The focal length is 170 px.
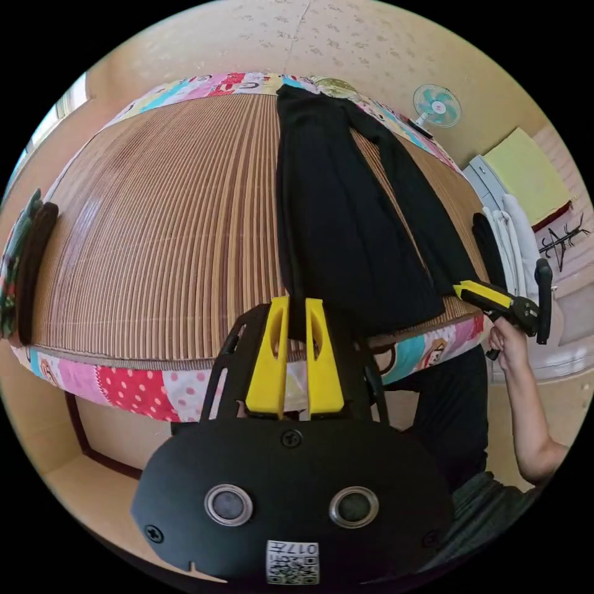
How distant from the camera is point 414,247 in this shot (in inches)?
9.78

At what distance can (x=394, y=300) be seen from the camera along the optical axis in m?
0.205

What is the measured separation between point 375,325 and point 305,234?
137 millimetres

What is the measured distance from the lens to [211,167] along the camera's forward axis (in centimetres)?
19.0

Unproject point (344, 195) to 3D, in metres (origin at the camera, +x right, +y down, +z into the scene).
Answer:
(0.069, -0.169, 0.238)

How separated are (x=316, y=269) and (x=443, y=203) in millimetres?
508

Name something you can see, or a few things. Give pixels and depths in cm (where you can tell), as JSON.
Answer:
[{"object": "patterned bedsheet", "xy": [129, 384]}, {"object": "black pants", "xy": [346, 204]}, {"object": "striped bamboo mat", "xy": [154, 235], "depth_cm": 15.1}]

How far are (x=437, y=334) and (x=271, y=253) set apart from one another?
0.888 feet

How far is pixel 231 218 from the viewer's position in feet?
0.583

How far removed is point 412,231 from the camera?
0.850 feet

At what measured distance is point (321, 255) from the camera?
206 mm

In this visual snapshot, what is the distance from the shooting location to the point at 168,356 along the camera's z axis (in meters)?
0.127

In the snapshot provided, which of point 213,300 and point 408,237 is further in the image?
point 408,237

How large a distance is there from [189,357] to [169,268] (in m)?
0.091

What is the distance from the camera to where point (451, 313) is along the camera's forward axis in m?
0.244

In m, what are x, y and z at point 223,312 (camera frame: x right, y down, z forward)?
(-0.071, 0.008, 0.151)

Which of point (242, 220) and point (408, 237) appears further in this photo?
point (408, 237)

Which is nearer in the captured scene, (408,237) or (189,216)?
(189,216)
